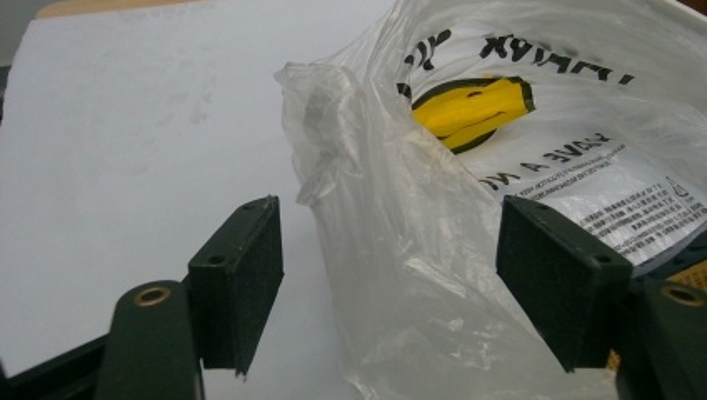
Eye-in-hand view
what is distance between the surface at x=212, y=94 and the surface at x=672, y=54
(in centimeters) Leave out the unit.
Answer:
29.5
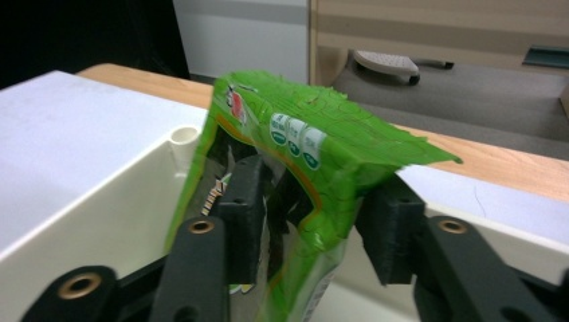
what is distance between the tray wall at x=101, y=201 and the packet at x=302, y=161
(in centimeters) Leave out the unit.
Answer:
11.2
